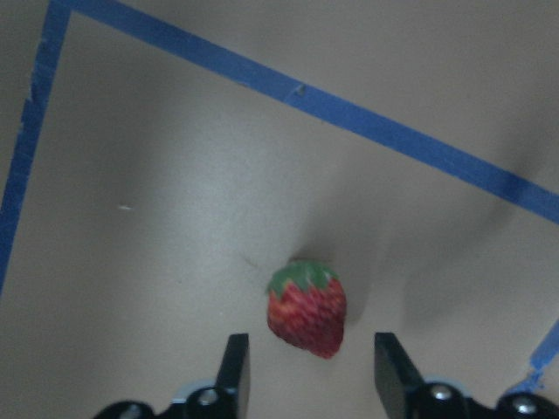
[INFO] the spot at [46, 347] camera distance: 19.9 cm
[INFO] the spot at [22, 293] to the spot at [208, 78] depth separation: 3.6 cm
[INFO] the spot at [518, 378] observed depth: 17.1 cm
